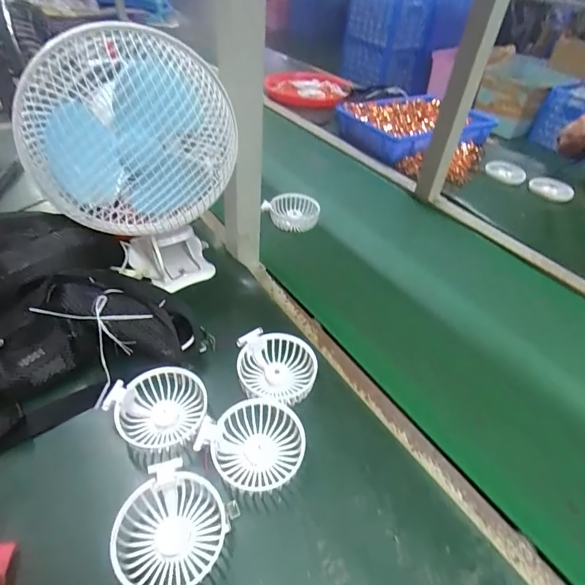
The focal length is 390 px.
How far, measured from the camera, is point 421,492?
0.381 meters

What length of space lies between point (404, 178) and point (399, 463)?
63.8cm

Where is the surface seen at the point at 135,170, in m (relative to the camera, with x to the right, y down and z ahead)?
(-0.154, -0.119, 0.384)

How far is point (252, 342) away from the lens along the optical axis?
469 millimetres

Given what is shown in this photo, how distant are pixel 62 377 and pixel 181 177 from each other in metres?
0.257

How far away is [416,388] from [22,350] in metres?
0.482

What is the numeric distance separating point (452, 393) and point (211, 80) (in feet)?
1.521

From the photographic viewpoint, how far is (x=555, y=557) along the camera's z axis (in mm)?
367

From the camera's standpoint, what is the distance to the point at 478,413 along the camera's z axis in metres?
0.472

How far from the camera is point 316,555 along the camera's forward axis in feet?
1.119

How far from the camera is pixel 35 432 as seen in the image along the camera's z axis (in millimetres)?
407

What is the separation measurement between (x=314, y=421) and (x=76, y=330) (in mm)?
288

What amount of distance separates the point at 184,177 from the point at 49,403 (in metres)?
0.280

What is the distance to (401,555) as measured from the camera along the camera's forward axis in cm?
34.2

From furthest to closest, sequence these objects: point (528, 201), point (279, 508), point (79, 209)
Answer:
point (528, 201) → point (79, 209) → point (279, 508)

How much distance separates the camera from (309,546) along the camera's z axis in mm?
346

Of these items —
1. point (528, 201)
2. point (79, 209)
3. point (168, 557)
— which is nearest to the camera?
point (168, 557)

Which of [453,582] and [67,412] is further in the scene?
[67,412]

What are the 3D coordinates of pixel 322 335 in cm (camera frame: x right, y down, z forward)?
(4.1, 5.8, 52.3)

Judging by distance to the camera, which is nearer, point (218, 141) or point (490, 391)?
point (218, 141)

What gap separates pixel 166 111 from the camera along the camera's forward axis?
36.2 cm

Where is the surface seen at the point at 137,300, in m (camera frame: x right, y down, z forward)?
(-0.173, 0.009, 0.438)

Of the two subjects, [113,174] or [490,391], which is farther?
[490,391]
